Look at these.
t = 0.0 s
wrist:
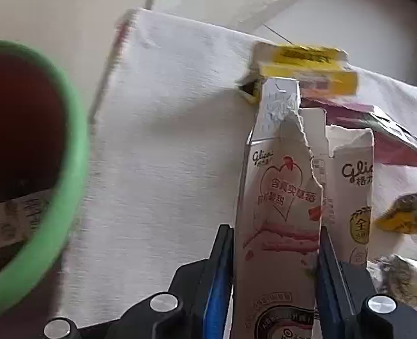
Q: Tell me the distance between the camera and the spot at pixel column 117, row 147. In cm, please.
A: 28.4 cm
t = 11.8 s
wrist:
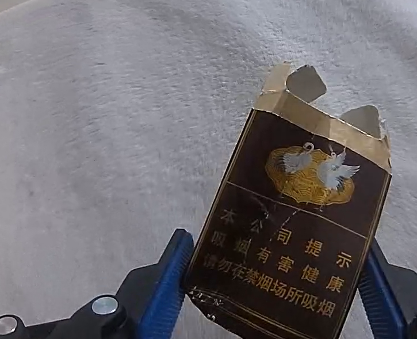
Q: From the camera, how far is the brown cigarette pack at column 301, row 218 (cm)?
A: 10.3 cm
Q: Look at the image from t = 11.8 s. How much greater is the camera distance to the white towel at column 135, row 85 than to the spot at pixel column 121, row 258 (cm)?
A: 2.8 cm
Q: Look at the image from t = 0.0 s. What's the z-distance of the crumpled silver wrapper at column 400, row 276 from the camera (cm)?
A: 24.4 cm
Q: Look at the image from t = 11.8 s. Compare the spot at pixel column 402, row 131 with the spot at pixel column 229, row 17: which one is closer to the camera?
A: the spot at pixel column 402, row 131
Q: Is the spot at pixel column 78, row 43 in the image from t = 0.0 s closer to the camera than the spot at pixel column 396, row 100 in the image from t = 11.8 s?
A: no
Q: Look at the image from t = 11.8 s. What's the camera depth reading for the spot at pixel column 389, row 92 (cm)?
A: 18.1 cm
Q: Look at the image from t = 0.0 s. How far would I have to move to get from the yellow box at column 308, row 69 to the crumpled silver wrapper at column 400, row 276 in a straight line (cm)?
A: 21.0 cm
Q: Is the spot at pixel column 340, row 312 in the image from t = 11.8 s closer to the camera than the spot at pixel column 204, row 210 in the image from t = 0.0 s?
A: yes
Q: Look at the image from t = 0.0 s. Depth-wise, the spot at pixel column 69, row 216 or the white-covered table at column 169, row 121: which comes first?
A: the spot at pixel column 69, row 216
